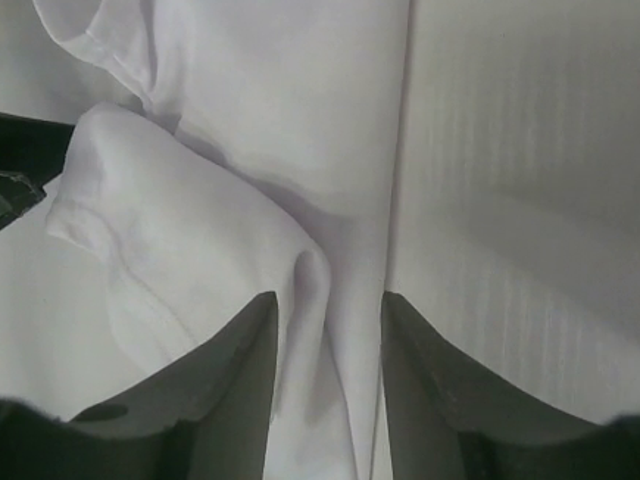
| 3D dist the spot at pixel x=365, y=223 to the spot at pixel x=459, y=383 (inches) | 5.0 |
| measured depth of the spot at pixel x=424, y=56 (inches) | 7.6 |
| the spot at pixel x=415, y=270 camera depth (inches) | 8.4 |
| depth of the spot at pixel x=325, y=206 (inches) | 8.6 |
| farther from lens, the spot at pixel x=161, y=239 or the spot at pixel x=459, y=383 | spot at pixel x=161, y=239 |
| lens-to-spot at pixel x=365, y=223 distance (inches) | 8.3 |
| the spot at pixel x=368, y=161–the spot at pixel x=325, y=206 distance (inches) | 1.0 |
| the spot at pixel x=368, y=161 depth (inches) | 8.1 |
